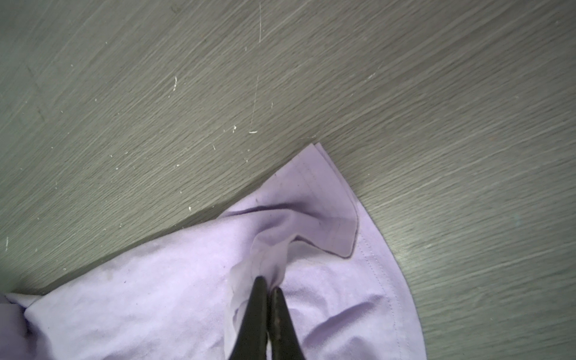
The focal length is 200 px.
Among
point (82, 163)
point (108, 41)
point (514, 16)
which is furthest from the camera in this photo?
point (82, 163)

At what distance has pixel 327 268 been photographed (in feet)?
0.536

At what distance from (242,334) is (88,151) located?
0.878 feet

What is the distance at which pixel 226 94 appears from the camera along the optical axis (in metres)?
0.177

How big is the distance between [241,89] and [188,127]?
2.37 inches

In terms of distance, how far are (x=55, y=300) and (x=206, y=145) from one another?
28.8 centimetres

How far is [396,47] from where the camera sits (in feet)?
0.462

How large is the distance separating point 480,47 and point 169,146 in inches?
9.85

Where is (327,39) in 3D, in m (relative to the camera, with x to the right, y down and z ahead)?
(0.038, -0.100, 0.151)

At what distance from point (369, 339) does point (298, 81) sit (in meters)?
0.201

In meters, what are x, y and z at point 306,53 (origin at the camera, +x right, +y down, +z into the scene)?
(0.023, -0.093, 0.156)

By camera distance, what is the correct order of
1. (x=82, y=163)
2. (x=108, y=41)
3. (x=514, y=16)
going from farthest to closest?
(x=82, y=163) > (x=108, y=41) > (x=514, y=16)

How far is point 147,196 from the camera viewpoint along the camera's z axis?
0.210 m

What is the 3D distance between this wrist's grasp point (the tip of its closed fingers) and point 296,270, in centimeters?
7.9

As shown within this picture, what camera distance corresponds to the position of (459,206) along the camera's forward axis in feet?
0.462

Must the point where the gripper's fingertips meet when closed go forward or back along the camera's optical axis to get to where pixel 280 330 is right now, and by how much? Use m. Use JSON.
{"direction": "back", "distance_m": 0.028}

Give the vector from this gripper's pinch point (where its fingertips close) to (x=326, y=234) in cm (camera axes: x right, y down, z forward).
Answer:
(4.0, -1.1, 6.5)

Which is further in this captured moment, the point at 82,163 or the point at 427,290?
the point at 82,163

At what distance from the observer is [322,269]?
0.165 meters

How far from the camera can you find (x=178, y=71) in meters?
0.186

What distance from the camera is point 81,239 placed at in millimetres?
243

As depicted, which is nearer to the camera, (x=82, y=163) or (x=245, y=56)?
(x=245, y=56)

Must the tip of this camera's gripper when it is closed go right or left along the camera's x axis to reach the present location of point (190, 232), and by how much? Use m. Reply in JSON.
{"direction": "left", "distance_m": 0.082}

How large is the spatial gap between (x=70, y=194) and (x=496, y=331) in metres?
0.421

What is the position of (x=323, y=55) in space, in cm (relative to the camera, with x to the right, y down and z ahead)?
(3.5, -9.0, 15.3)

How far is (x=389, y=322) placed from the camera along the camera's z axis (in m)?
0.156

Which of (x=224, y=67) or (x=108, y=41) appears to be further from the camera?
(x=108, y=41)
